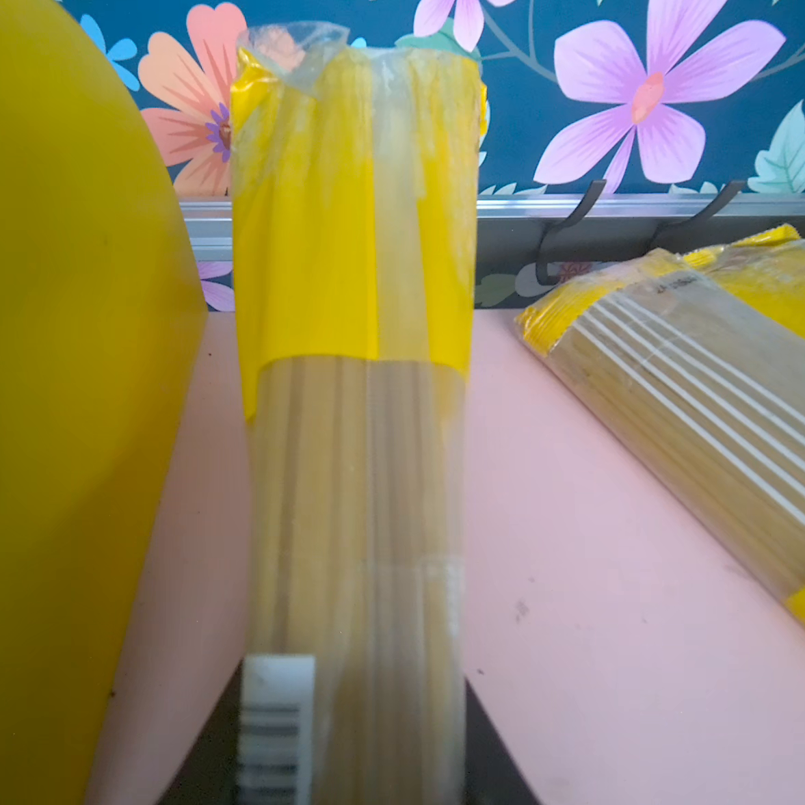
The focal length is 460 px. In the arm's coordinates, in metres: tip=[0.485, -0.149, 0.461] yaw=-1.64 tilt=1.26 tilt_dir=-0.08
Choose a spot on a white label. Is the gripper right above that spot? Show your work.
White label: at (275, 748)
Spot straight below the gripper: (345, 715)
Error right in the picture ≈ -0.009 m
Error up in the picture ≈ -0.020 m
Picture right, in the arm's axes = (cos(yaw), sin(yaw)) = (cos(-1.64), sin(-1.64)) = (-0.069, -0.998)
Picture up, in the arm's axes = (-sin(yaw), cos(yaw)) = (0.998, -0.069)
Move = error right × picture right + error up × picture up = -0.009 × (-0.069, -0.998) + (-0.020) × (0.998, -0.069) = (-0.019, 0.010) m
Target = tip + move = (0.485, -0.149) + (-0.019, 0.010) = (0.466, -0.139) m
Length of the move = √((-0.019)² + 0.010²) = 0.021 m
Lined up (within 0.02 m)? 0.021 ≥ 0.02, so no
